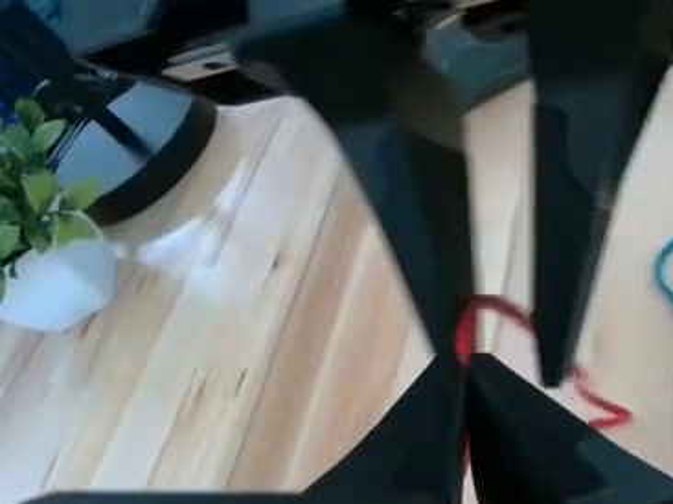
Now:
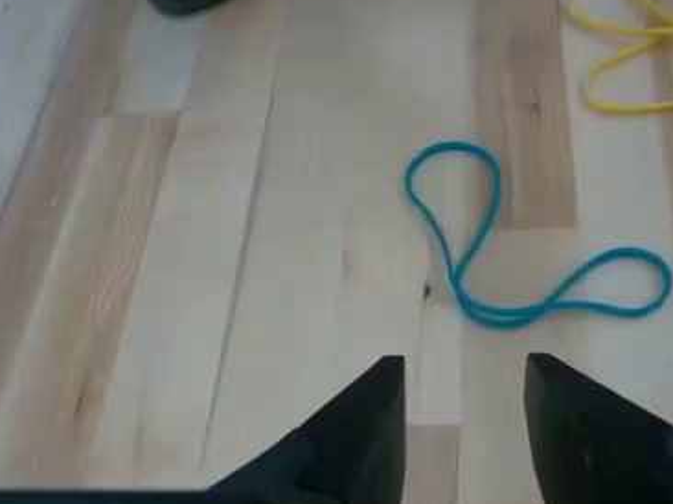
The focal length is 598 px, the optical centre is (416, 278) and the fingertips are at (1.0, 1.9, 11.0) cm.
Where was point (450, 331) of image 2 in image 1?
out of view
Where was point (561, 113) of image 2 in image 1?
out of view
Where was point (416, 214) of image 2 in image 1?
[666, 302]
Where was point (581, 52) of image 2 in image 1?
out of view
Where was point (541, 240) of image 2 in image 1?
out of view
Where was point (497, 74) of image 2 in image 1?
out of view
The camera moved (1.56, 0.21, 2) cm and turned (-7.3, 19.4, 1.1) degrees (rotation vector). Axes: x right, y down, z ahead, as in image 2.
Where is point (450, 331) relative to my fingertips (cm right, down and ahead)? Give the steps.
Same point in image 1: out of view, so can't triangulate
Depth ≈ 21.4 cm
Right of the camera = (x - centre x) · depth / focal length = (450 - 416) · 21.4 / 598 = 1.2 cm
Down from the camera = (y - centre y) · depth / focal length = (331 - 278) · 21.4 / 598 = 1.9 cm
From the fingertips = (right, down, depth) - fingertips = (1.2, 1.9, 21.4) - (1.0, 1.9, 11.0) = (0.2, 0.0, 10.4) cm
Between the fingers? no
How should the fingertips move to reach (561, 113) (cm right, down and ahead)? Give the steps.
Same point in image 1: out of view, so can't triangulate
Depth ≈ 24.8 cm
Right of the camera = (x - centre x) · depth / focal length = (561 - 416) · 24.8 / 598 = 6.0 cm
Down from the camera = (y - centre y) · depth / focal length = (113 - 278) · 24.8 / 598 = -6.8 cm
From the fingertips = (right, down, depth) - fingertips = (6.0, -6.8, 24.8) - (1.0, 1.9, 11.0) = (5.0, -8.7, 13.8) cm
Between the fingers? no
